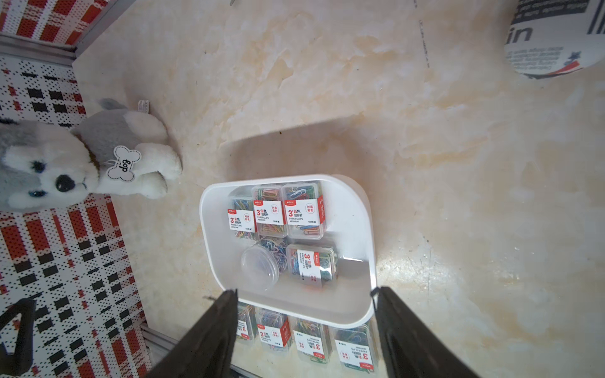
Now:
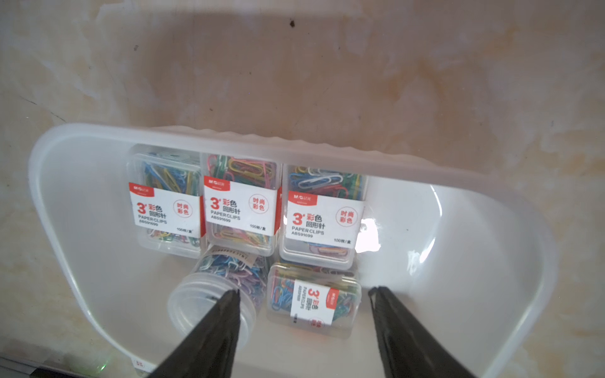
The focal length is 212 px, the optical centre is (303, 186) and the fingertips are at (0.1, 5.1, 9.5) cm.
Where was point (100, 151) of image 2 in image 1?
[218, 196]
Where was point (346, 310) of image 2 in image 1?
[328, 270]
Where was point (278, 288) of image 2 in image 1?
[292, 258]
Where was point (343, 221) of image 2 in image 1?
[309, 211]
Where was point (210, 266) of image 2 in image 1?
[258, 244]
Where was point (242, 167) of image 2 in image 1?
[268, 194]
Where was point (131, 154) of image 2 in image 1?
[228, 196]
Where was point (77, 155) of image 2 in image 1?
[212, 198]
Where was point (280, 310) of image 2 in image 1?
[295, 273]
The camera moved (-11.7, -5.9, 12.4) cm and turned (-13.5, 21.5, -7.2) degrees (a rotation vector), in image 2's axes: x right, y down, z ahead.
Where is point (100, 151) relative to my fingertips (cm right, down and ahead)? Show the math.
In image 1: (218, 196)
Lens distortion: small, but non-square pixels can throw off triangulation
Estimated depth ≈ 11.7 cm
Right of the camera ≈ -11.3 cm
Down from the camera ≈ -1.8 cm
From the fingertips = (right, down, depth) − fingertips = (-11.3, -1.8, 11.7) − (0.1, 5.1, 9.5) = (-11.4, -6.9, 2.2) cm
Would the fingertips close on that exact spot? no
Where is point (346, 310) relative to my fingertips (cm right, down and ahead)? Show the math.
In image 1: (328, 270)
Lens distortion: small
Without the rotation = (328, 270) rotated by (13.5, -21.5, 7.2) degrees = (240, 215)
Disparity in x = 240 − 346 = -106 px
Pixels from centre = 240 − 303 = -63 px
Depth = (focal length × move right − pixels from centre × move ahead) ÷ disparity = (212 × (-11.7) − (-63) × 12.4) ÷ (-106) = (-2480.4 − (-781.2)) ÷ (-106) = -1699.2 ÷ (-106) = 16.0 cm
Right of the camera ≈ 3.2 cm
Down from the camera ≈ 8.7 cm
From the fingertips = (right, down, depth) − fingertips = (3.2, 8.7, 16.0) − (0.1, 5.1, 9.5) = (3.1, 3.6, 6.5) cm
Would the fingertips close on that exact spot? no
